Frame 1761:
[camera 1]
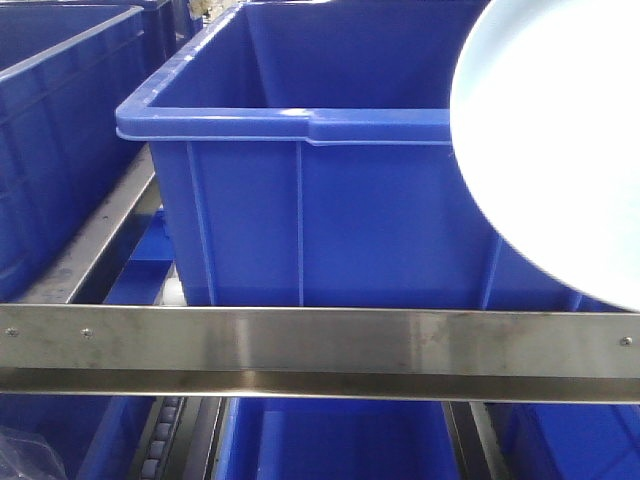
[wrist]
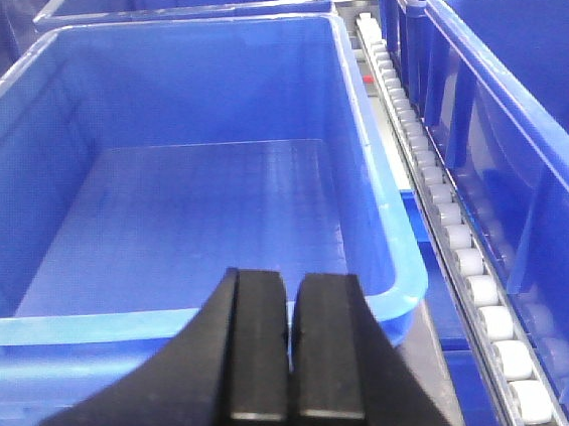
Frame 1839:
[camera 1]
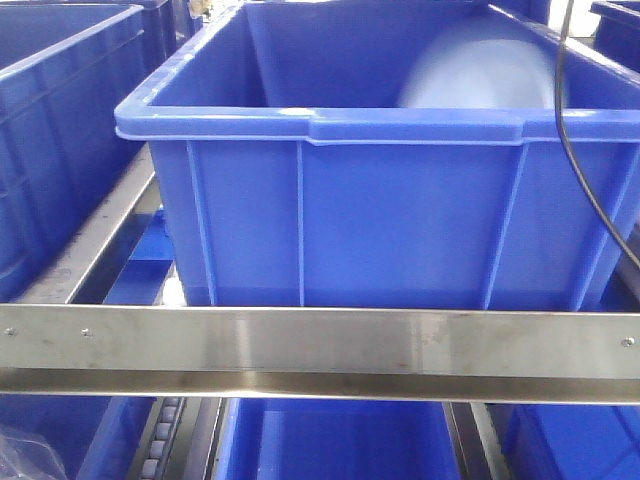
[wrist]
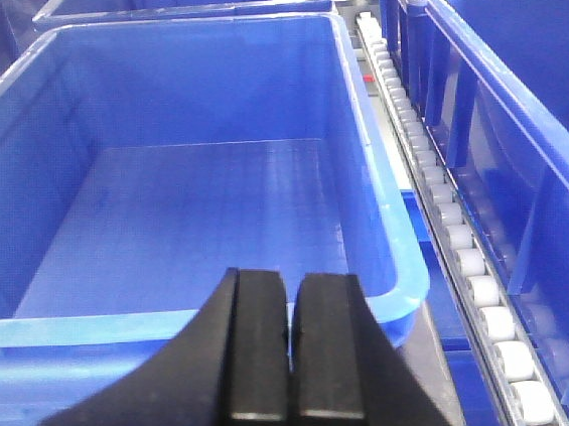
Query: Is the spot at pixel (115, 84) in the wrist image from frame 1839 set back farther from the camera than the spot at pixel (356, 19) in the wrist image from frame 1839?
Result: No
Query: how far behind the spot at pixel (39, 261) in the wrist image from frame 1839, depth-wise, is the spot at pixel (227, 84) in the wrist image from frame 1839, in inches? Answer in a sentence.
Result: That's about 4.3 inches.
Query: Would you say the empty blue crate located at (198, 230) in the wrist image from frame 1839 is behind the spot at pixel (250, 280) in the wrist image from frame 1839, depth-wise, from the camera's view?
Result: Yes
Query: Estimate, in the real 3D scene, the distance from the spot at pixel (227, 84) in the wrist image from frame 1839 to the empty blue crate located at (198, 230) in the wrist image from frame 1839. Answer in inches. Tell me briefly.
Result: roughly 7.3 inches
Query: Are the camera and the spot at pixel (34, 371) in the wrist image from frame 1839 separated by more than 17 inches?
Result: No
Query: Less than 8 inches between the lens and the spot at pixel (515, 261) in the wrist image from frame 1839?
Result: No
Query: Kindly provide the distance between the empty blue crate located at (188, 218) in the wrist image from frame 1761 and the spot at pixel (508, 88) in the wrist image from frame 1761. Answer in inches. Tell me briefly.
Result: Roughly 12.7 inches in a straight line.
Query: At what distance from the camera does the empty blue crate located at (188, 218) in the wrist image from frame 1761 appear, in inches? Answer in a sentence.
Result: It's 20.6 inches away.
